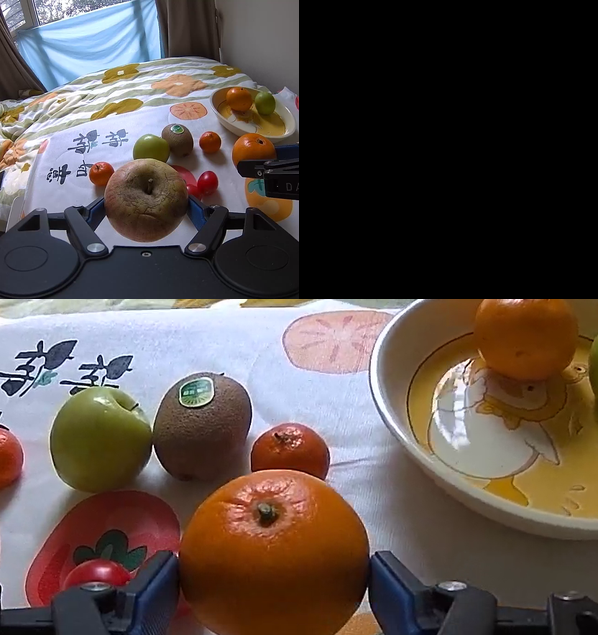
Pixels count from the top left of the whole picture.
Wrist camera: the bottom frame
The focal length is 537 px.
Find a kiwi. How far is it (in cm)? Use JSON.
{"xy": [202, 426], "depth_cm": 25.7}
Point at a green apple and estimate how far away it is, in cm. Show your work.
Pixel: (99, 440)
Edges: (100, 386), (100, 491)
Size in pixels = 491 - 386 = 105 px
True size ≈ 5.4 cm
Distance = focal length * true size / size in pixels = 537 * 5.4 / 105 = 27.6 cm
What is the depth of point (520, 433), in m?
0.252
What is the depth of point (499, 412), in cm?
26.6
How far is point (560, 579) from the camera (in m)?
0.197
